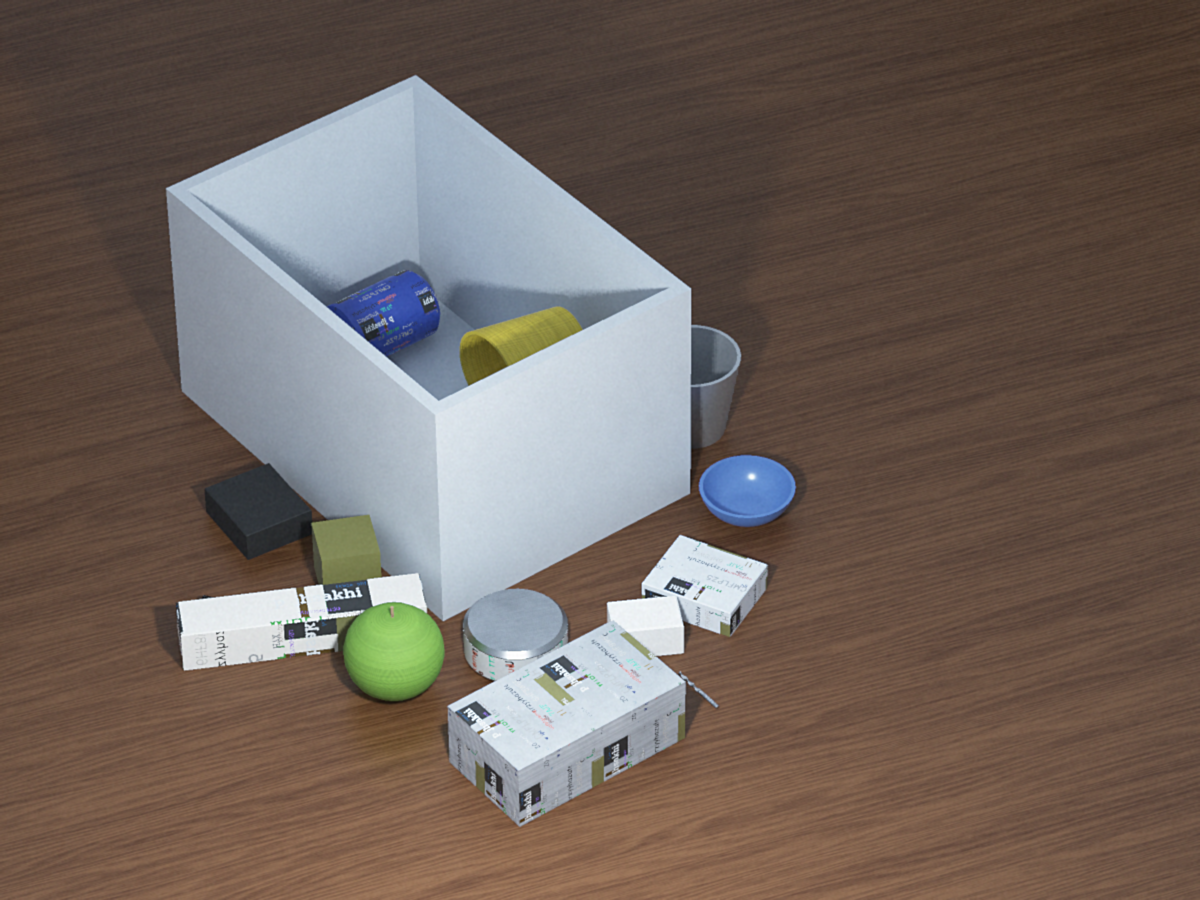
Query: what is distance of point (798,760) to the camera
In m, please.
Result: 4.06 m
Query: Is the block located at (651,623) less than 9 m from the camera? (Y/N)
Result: Y
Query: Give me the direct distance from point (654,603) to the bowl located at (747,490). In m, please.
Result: 0.19 m
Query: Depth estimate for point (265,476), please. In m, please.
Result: 4.29 m
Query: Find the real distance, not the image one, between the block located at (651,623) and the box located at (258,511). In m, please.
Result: 0.36 m
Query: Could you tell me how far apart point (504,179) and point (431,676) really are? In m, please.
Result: 0.48 m
